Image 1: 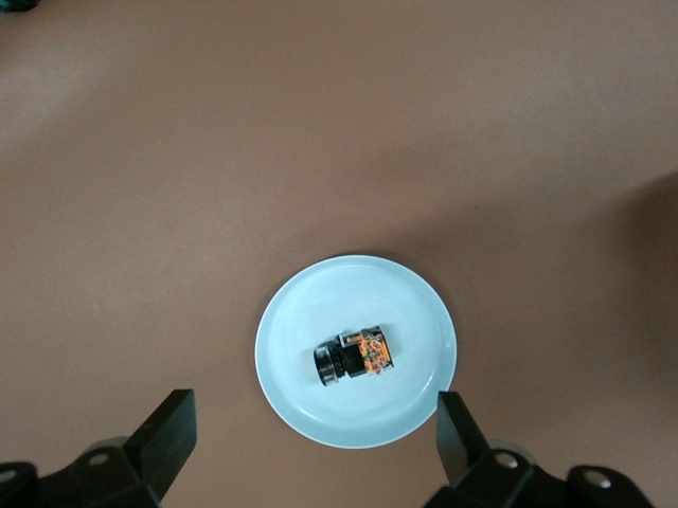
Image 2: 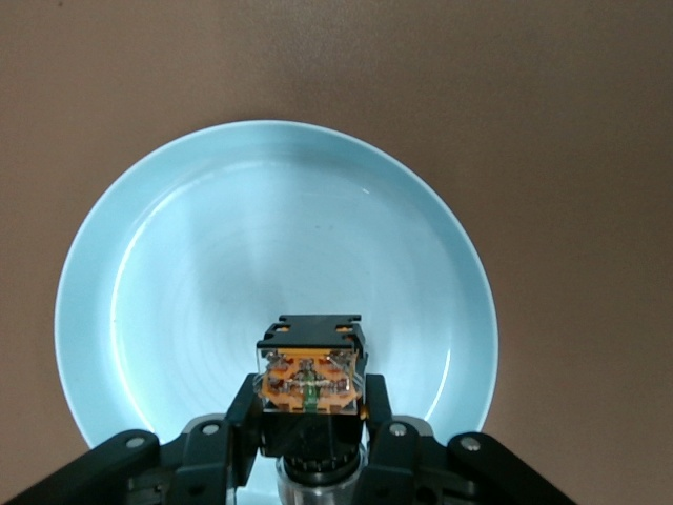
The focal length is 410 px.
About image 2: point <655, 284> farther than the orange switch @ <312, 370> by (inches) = 1.8
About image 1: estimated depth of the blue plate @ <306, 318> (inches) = 15.2
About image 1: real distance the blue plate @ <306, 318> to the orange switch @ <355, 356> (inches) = 2.3
